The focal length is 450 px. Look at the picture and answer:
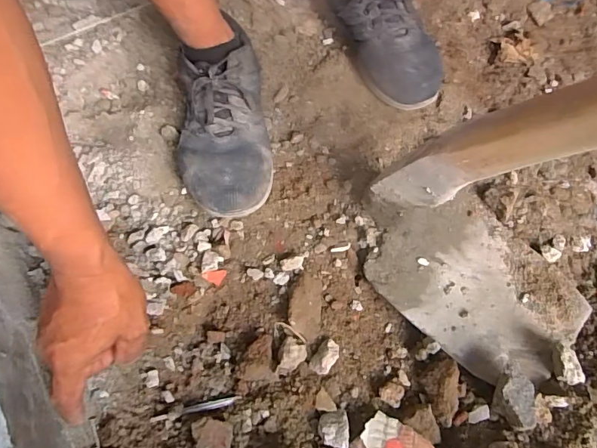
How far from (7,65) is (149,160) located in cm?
31.3

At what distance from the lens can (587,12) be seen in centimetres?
64.9

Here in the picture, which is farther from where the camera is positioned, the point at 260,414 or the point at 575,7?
the point at 575,7

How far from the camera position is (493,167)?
0.305 m

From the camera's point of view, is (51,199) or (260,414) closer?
(51,199)

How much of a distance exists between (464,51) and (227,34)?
1.116ft

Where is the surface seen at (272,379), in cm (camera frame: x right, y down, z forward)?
(-2.3, 15.9, 46.7)

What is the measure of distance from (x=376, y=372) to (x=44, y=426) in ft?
0.957

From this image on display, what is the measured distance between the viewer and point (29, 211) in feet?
1.068

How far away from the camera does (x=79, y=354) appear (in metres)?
0.378

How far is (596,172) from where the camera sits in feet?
1.775

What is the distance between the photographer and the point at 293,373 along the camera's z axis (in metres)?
0.467

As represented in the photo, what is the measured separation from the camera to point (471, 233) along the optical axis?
51.8cm

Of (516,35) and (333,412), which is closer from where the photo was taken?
(333,412)

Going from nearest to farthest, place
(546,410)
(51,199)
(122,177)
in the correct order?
(51,199), (546,410), (122,177)

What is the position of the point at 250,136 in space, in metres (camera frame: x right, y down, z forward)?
(-0.050, -0.100, 0.534)

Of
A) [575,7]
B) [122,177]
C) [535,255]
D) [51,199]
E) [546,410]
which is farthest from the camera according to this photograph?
[575,7]

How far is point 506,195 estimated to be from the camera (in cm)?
50.4

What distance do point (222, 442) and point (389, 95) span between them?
0.439 meters

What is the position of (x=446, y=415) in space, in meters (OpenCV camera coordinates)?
(0.144, 0.185, 0.418)

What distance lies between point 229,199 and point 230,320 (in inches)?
5.27

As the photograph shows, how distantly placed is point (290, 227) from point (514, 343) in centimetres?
27.8

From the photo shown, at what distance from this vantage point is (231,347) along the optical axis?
498mm
